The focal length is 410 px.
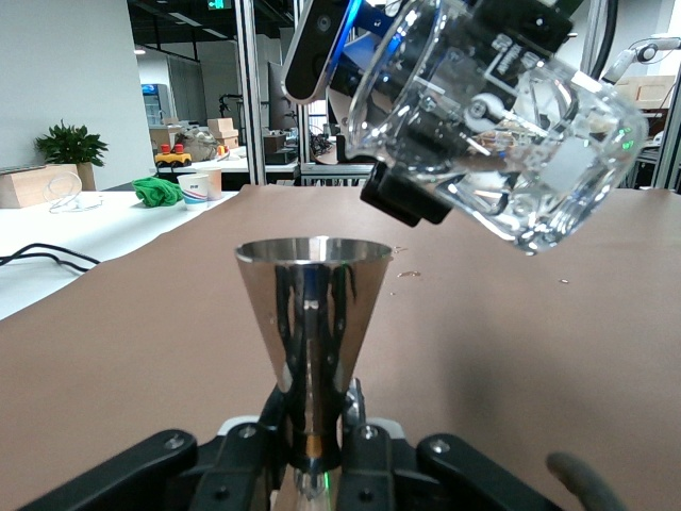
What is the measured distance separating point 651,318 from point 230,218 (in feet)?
2.518

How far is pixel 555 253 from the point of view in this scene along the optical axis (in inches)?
25.86

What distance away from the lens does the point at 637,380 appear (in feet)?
1.133

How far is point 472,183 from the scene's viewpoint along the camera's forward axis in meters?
0.183

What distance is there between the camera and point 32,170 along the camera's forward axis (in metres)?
1.137

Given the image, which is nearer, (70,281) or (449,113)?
(449,113)

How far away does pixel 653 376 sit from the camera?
351 mm

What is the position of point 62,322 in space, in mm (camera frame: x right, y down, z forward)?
(-320, 70, 465)

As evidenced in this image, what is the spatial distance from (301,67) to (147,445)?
21.0 centimetres

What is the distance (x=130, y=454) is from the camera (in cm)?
10.6

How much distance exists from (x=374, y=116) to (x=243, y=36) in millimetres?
1110

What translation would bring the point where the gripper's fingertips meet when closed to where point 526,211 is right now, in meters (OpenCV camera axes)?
(0.090, -0.084, 0.016)

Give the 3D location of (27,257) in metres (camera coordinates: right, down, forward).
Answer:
(-0.539, -0.005, 0.696)

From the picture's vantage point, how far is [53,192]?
1198 mm

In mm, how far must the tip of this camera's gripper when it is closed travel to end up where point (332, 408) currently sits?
44

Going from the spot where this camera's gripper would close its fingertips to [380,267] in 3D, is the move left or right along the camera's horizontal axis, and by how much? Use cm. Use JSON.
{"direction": "right", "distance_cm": 2.0}

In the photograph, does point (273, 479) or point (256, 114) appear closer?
point (273, 479)

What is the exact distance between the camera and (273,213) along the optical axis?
3.120 feet

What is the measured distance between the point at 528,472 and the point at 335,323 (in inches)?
8.95

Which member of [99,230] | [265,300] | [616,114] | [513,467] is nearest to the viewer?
[265,300]

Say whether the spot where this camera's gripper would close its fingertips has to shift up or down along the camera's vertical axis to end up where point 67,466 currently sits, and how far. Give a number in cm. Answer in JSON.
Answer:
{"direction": "down", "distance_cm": 7.5}

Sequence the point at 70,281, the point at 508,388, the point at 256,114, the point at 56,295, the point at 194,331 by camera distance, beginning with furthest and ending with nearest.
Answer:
the point at 256,114 → the point at 70,281 → the point at 56,295 → the point at 194,331 → the point at 508,388

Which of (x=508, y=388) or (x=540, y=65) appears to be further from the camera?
(x=508, y=388)

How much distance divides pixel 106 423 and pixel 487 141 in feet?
1.070

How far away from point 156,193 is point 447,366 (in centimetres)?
97.1

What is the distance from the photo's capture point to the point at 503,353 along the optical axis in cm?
38.8

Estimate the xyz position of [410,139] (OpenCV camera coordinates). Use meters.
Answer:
(0.029, -0.053, 0.181)
